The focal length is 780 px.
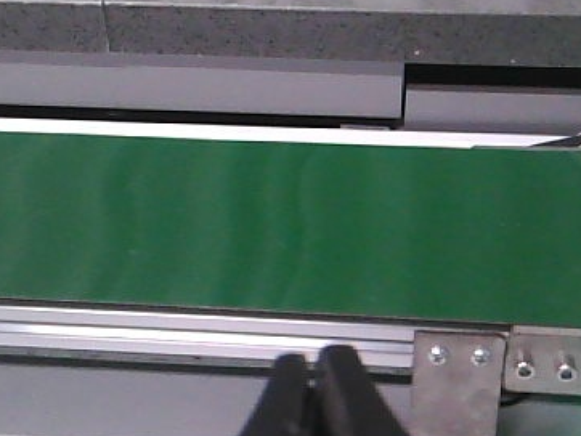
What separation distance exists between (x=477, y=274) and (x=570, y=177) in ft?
0.326

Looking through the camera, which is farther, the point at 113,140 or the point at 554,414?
the point at 113,140

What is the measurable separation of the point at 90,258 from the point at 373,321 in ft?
0.402

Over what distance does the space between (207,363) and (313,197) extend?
9.6cm

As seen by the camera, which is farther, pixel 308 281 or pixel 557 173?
pixel 557 173

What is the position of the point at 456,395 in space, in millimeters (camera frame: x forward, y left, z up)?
(298, -63, -67)

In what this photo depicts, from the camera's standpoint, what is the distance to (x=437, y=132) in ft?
1.948

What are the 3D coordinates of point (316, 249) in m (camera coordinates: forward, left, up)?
(0.332, -0.011, -0.013)

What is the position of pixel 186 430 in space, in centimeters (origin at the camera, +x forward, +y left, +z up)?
(34.5, 4.4, -9.2)

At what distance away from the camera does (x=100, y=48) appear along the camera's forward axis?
0.583m

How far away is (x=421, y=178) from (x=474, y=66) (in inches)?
8.64

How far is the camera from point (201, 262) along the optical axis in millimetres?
327

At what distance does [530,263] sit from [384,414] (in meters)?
0.240

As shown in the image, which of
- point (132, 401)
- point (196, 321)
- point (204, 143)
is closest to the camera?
point (196, 321)

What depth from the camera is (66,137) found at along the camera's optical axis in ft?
1.413

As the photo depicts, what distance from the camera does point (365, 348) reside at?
297 mm

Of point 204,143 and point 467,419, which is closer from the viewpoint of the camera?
point 467,419

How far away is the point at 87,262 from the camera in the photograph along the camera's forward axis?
33.0cm

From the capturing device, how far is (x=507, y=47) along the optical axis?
1.771ft

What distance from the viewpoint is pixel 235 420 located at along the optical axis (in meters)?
0.348

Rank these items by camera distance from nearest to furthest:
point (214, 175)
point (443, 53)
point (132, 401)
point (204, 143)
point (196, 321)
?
point (196, 321) < point (132, 401) < point (214, 175) < point (204, 143) < point (443, 53)

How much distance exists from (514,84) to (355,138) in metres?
0.123

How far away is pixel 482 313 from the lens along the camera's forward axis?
291 millimetres
